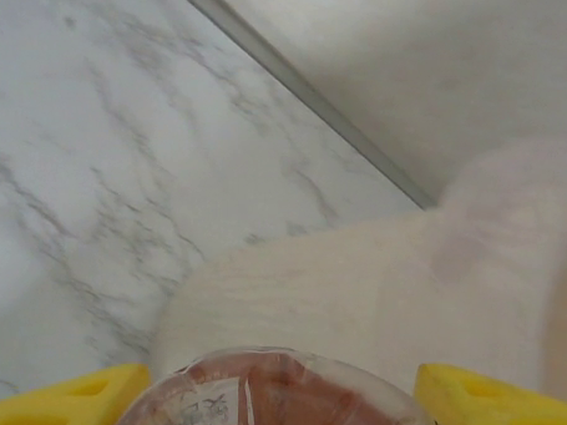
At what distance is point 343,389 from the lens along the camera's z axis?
0.234 ft

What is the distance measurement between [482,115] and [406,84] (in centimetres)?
8.9

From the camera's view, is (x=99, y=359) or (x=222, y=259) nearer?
(x=99, y=359)

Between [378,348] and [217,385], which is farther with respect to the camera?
[378,348]

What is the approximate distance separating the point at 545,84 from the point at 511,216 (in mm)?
330

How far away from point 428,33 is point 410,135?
0.536 ft

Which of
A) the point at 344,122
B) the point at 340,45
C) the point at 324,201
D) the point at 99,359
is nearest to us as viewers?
the point at 99,359

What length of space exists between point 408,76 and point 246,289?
30.7cm

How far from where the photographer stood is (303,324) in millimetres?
254

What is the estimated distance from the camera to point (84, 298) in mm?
354

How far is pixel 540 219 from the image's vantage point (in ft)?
0.61

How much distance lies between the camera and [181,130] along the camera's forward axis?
0.43 meters

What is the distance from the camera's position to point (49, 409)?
0.07m

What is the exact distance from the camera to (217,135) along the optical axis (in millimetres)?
452

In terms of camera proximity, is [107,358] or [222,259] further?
[222,259]

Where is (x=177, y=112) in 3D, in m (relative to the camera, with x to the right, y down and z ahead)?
(-0.092, -0.086, 0.426)

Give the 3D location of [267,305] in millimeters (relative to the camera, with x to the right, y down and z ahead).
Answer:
(-10, 56, 289)

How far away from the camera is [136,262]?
385 millimetres

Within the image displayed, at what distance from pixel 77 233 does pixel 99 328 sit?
7.2 centimetres

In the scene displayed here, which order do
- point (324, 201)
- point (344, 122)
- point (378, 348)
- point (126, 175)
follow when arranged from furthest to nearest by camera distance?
point (344, 122) → point (324, 201) → point (126, 175) → point (378, 348)

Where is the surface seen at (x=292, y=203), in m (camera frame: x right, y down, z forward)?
(0.009, -0.009, 0.506)

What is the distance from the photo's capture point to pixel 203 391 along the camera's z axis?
0.07 m

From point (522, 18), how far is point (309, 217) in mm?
261
